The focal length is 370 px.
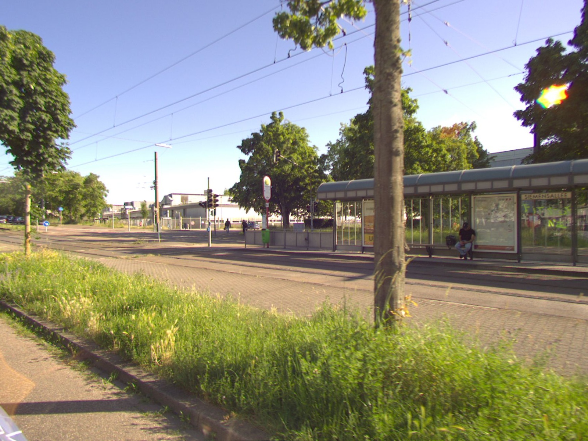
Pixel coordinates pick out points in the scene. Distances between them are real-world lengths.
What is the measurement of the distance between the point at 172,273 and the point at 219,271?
1.66m

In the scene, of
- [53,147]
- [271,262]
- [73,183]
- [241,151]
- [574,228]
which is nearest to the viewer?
[53,147]

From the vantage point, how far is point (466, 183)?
11.7m

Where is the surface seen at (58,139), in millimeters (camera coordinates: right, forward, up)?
(-6641, 9975, 2215)

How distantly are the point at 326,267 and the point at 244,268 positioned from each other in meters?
2.59

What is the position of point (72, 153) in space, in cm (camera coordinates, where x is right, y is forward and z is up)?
(-642, 1028, 190)

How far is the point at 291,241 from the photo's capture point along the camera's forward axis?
17.8m

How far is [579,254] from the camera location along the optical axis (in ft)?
59.4

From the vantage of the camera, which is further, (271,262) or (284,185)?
(284,185)

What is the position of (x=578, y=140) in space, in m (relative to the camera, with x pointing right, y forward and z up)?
(14.73, 19.83, 4.03)

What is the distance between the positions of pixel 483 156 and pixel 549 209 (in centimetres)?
2469

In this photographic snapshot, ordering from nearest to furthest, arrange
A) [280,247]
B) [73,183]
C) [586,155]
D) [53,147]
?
[53,147], [280,247], [586,155], [73,183]

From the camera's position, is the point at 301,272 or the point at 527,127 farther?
the point at 527,127

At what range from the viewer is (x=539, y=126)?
21.7 meters

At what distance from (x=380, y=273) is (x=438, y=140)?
26.2m

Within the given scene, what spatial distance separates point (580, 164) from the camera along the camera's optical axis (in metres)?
20.7

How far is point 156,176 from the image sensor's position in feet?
170

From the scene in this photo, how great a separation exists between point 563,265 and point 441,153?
61.1 feet

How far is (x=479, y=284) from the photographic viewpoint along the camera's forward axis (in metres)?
8.43

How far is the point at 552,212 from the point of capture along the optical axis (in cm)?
1154

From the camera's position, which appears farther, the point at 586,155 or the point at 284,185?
the point at 284,185

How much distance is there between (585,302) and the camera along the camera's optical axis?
262 inches

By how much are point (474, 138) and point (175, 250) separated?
29599mm
